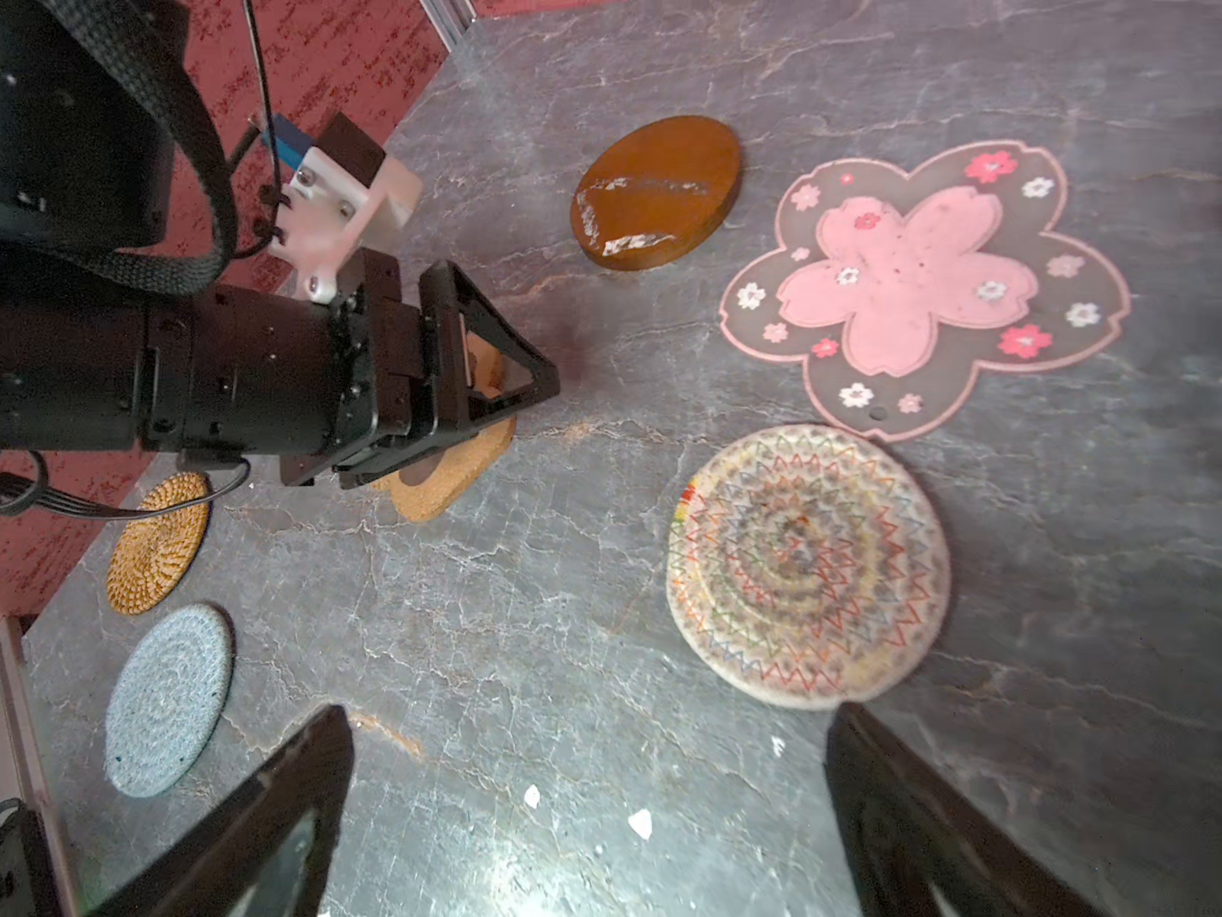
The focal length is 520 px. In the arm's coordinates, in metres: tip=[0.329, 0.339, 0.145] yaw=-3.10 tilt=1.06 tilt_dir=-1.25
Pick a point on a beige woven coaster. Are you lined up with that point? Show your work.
Beige woven coaster: at (805, 564)
Spot straight below the gripper: (723, 752)
Offset right in the image ≈ 0.043 m
Offset up in the image ≈ 0.059 m
Image right, in the arm's axes = (cos(yaw), sin(yaw)) = (cos(-3.10), sin(-3.10)) = (-0.999, -0.042)
Image up, in the arm's axes = (-sin(yaw), cos(yaw)) = (0.042, -0.999)
Move = offset right × image right + offset up × image up = 0.043 × (-0.999, -0.042) + 0.059 × (0.042, -0.999) = (-0.040, -0.061) m
Goal = tip + move = (0.329, 0.339) + (-0.040, -0.061) = (0.289, 0.278) m
Length of the move = √((-0.040)² + (-0.061)²) = 0.073 m
Lined up (within 0.02 m)? 0.073 ≥ 0.02, so no
